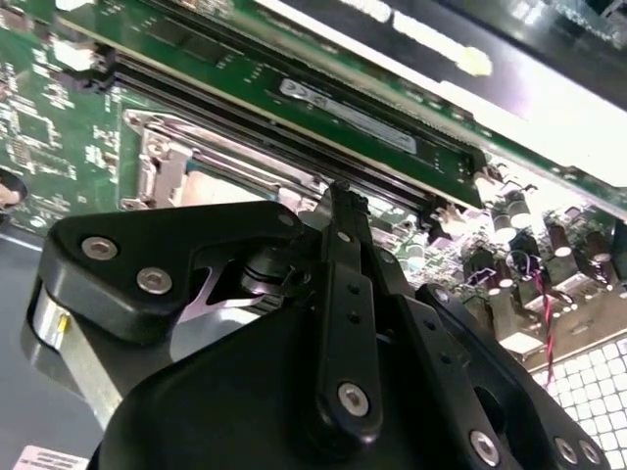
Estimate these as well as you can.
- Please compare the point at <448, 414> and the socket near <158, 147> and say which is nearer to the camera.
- the point at <448, 414>
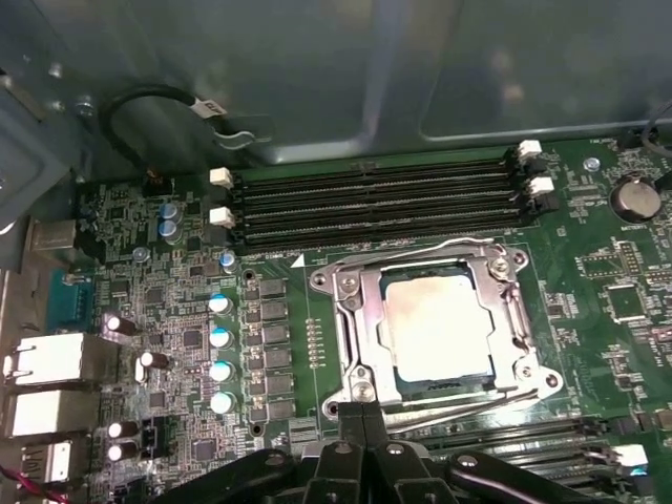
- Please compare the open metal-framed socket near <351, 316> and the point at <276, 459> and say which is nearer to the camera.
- the point at <276, 459>
